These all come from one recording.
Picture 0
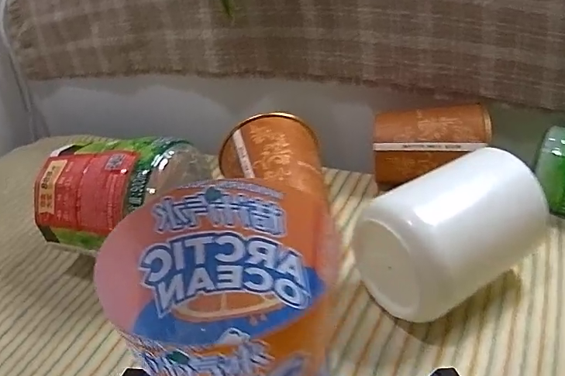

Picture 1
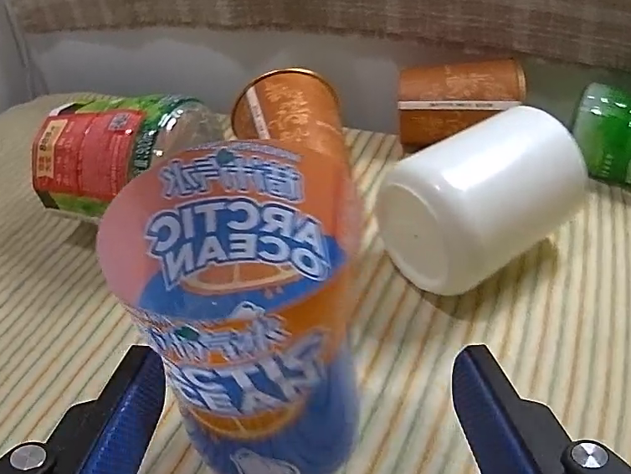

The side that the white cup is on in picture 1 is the right.
